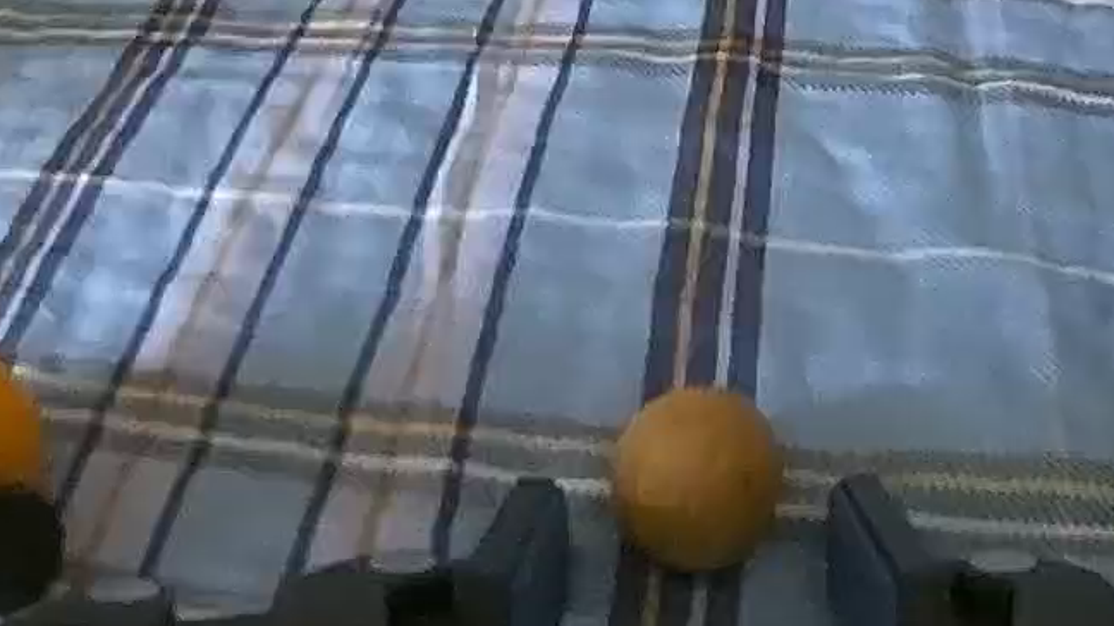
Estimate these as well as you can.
(1) The brown fruit near (695,458) width? A rough figure will do.
Solution: About 2 cm
(2) Estimate the distance from the camera to the brown fruit near (695,458). A rough figure will do.
Solution: About 16 cm
